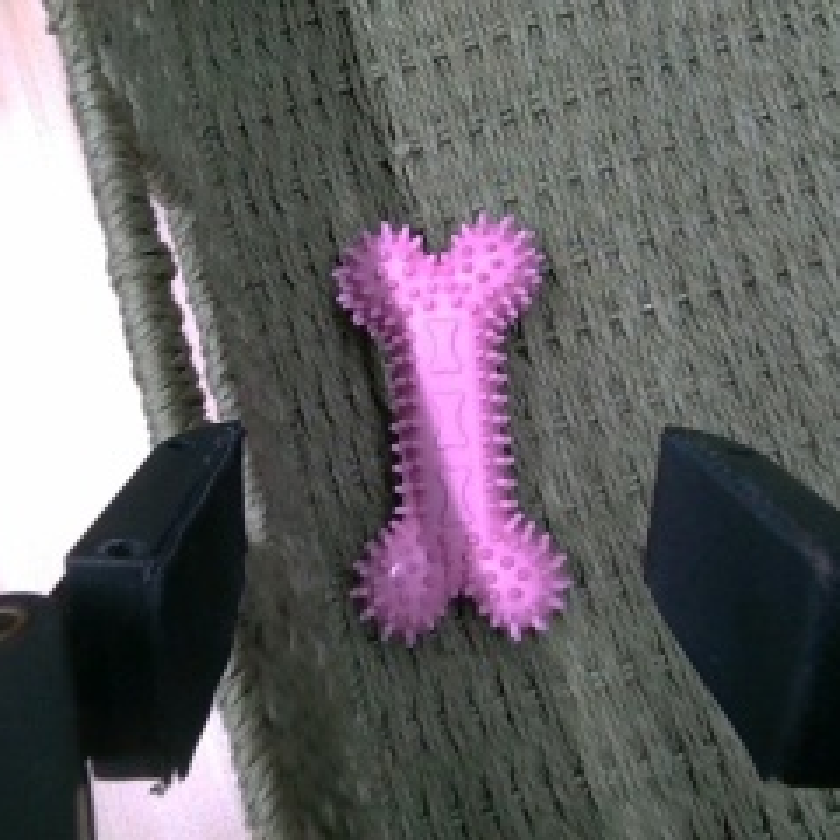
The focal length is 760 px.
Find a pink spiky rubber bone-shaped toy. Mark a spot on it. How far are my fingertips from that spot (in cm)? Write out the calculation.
Where the fingertips would meet: at (433, 464), depth ≈ 11.2 cm
Pink spiky rubber bone-shaped toy: at (439, 306), depth ≈ 21.0 cm
Ahead = object depth − fingertip depth = 21.0 − 11.2 = 9.8 cm
Right of the fingertips ≈ 0.9 cm
Down from the fingertips ≈ -3.8 cm
Distance = √(ahead² + right² + down²) = √(9.8² + 0.9² + (-3.8)²) = 10.5 cm
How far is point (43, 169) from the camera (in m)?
0.26
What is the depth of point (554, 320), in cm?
23.6
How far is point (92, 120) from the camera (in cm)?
13.2
